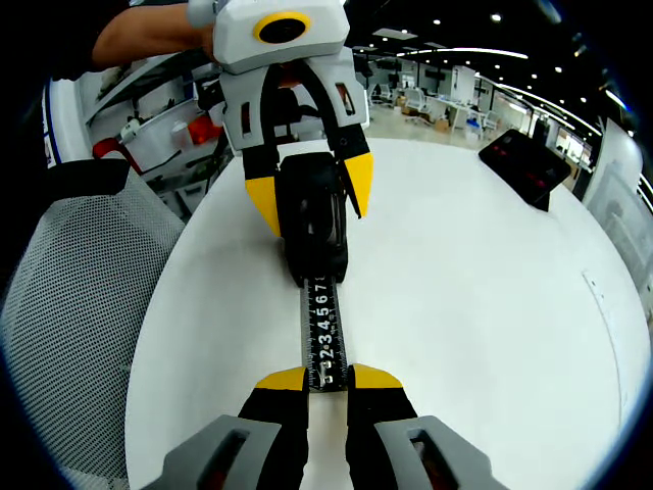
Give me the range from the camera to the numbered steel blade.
120 mm
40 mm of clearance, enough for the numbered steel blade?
Yes
